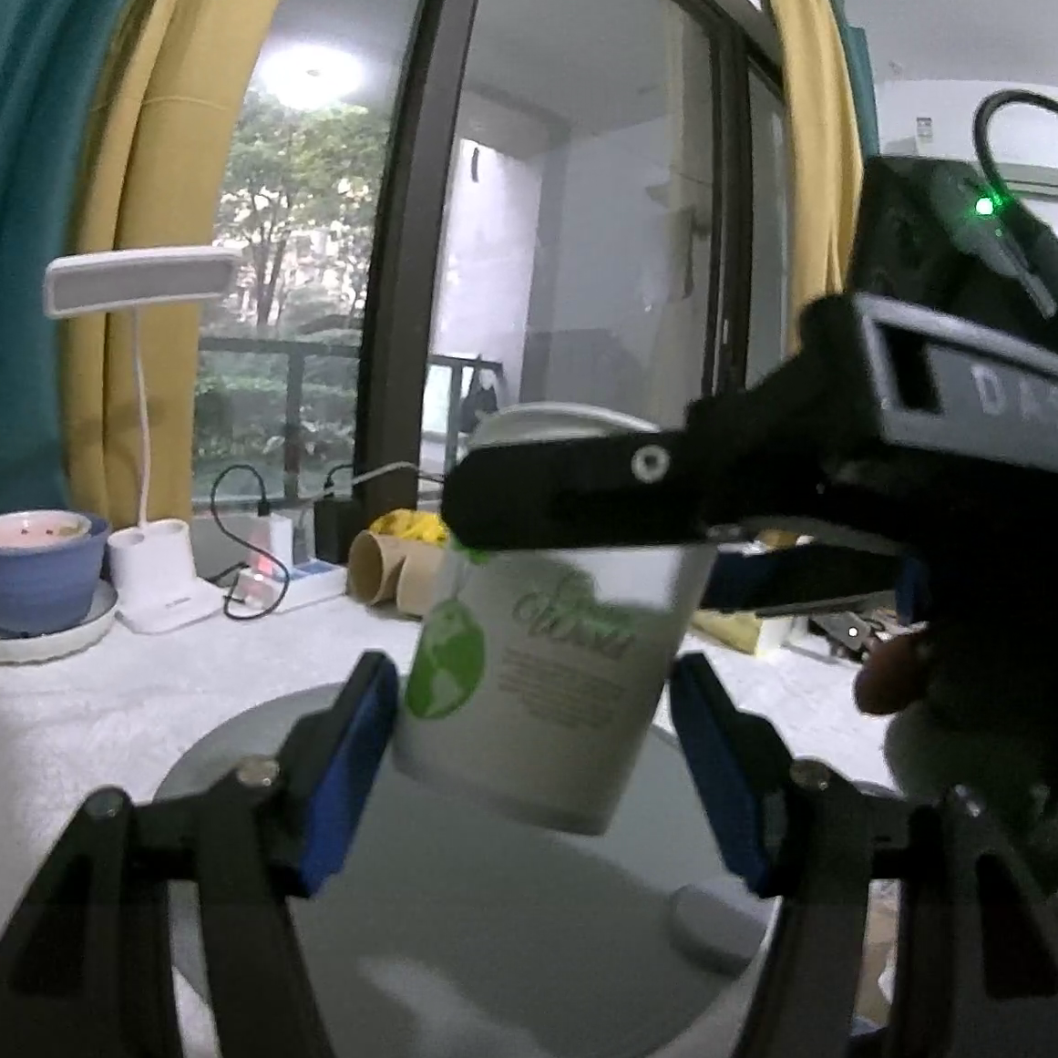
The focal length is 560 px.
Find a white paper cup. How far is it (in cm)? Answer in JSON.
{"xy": [534, 674], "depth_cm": 9.7}
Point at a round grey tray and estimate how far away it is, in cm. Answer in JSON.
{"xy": [498, 957], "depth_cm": 16.9}
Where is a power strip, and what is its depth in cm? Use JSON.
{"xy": [298, 590], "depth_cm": 51.2}
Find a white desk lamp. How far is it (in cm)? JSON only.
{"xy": [156, 574], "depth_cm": 43.2}
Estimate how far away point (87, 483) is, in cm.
40.7
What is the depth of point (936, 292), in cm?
9.5
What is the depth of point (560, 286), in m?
0.899
